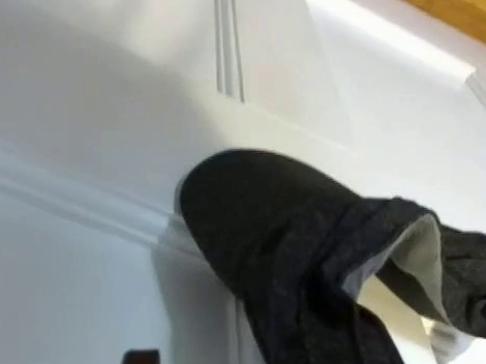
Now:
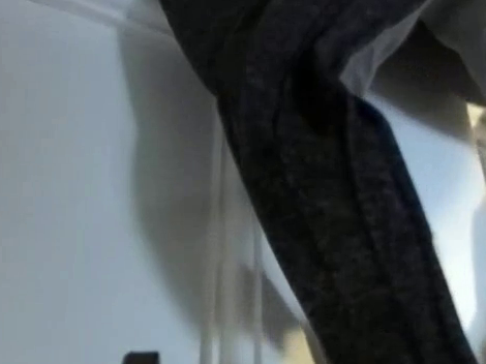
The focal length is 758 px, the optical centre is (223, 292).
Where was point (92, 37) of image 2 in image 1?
[131, 254]
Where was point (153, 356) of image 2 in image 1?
on the gripper
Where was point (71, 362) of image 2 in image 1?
out of view
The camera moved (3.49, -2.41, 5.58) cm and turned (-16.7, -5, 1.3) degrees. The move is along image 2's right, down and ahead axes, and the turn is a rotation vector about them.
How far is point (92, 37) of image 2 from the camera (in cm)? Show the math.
In image 1: (131, 254)
Lens distortion: small
Without the rotation = (131, 254) rotated by (16.7, 5, -1.3) degrees = (191, 25)
Shift in x = 191 − 92 = 99 px
Pixels from centre = 191 − 223 = -32 px
Depth = (focal length × move right − pixels from centre × move ahead) ÷ shift = (758 × 3.49 − (-32) × 5.58) ÷ 99 = (2645.42 − (-178.56)) ÷ 99 = 2823.98 ÷ 99 = 28.5 cm
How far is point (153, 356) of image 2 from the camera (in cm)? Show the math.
In image 1: it moves with the camera, so can't triangulate
Depth ≈ 15.2 cm
